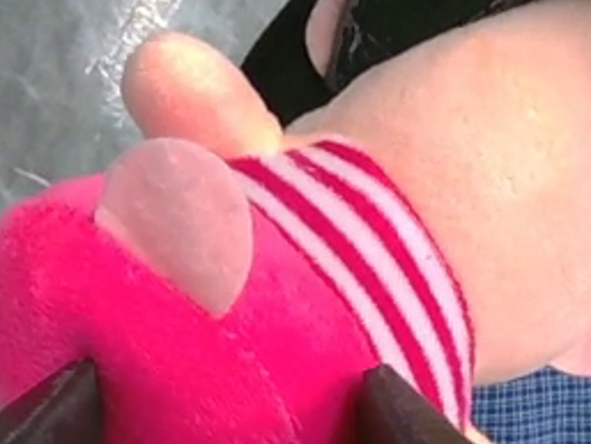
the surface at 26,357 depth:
14.7 centimeters
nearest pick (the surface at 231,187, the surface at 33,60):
the surface at 231,187
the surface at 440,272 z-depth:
16.6 centimeters
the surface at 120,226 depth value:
13.9 centimeters
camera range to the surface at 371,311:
14.9 centimeters
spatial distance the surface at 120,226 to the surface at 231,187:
1.8 centimeters
